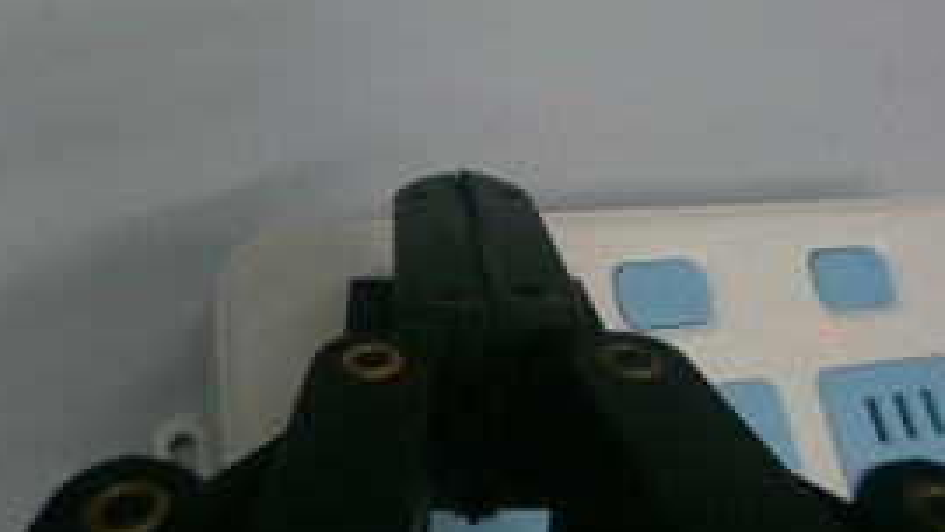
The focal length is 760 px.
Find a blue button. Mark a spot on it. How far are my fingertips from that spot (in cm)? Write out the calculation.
Where the fingertips would meet: at (450, 239), depth ≈ 11.4 cm
Blue button: at (659, 285), depth ≈ 13.0 cm
Ahead = object depth - fingertip depth = 13.0 - 11.4 = 1.6 cm
Right of the fingertips ≈ 3.7 cm
Down from the fingertips ≈ 0.9 cm
Straight-line distance = sqrt(ahead^2 + right^2 + down^2) = sqrt(1.6^2 + 3.7^2 + 0.9^2) = 4.1 cm
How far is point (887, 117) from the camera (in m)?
0.203
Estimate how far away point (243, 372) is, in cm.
10.8
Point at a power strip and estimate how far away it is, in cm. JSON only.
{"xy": [862, 313], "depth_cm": 13.8}
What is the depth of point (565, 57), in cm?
18.2
